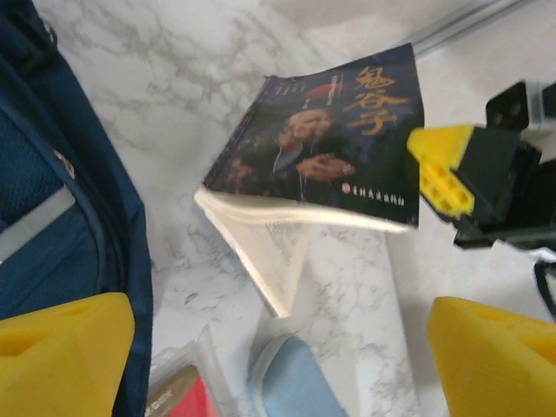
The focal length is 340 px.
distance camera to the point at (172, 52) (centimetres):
34.0
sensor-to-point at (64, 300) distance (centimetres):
16.5
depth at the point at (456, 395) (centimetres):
8.1
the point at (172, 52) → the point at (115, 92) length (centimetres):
8.7
